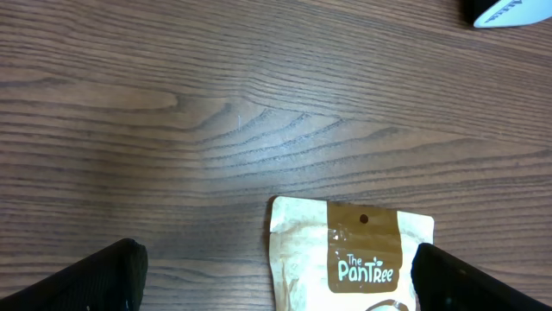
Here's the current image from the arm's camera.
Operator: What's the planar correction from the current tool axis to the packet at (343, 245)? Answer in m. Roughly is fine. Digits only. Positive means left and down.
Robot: -0.05, 0.08
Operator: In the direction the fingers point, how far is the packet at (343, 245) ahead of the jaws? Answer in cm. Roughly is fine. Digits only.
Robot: 9
